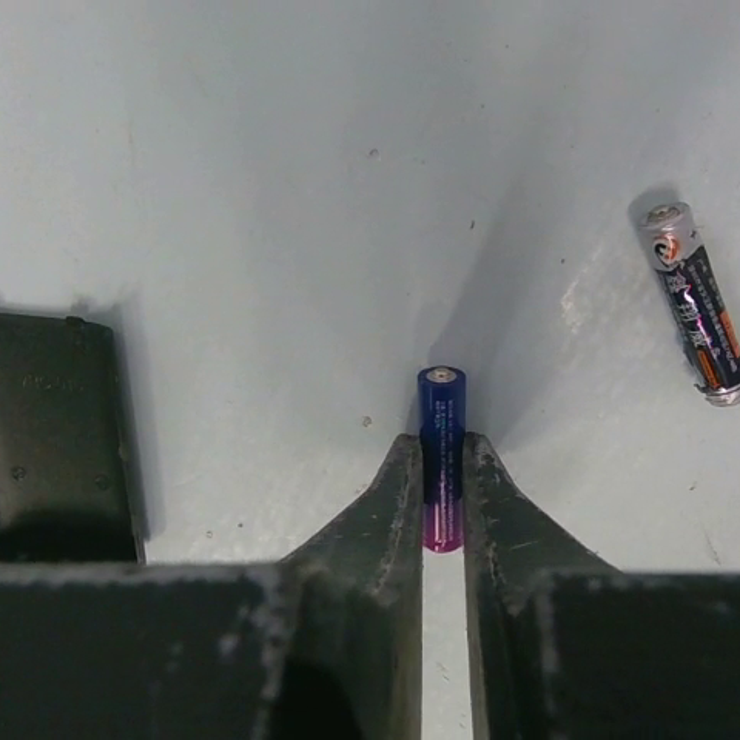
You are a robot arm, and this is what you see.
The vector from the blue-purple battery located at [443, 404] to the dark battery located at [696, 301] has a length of 0.054 metres.
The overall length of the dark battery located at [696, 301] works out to 0.044 metres.
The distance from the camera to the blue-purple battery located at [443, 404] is 0.139 metres.
